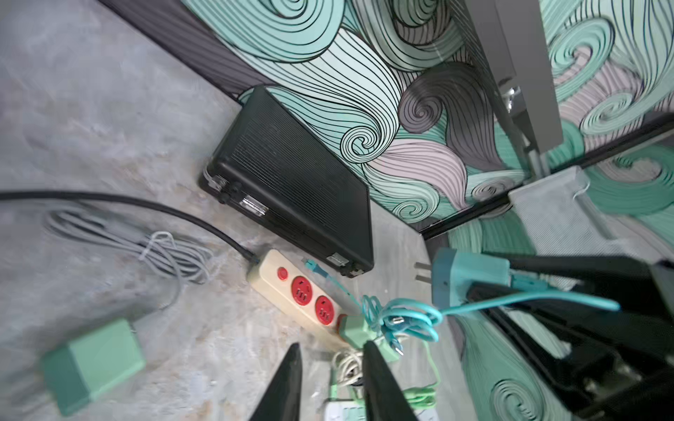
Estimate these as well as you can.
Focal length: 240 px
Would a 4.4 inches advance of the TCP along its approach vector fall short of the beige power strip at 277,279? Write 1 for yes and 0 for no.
1
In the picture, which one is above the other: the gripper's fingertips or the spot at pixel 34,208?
In the picture, the spot at pixel 34,208 is above the gripper's fingertips.
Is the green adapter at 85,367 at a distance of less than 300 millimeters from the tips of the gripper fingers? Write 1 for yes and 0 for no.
1
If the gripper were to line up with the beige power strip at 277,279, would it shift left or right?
I'd say left.
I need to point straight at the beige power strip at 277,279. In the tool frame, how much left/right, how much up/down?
Move 2.7 inches to the left and 4.6 inches down.
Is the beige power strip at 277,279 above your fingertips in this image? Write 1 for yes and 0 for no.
1.
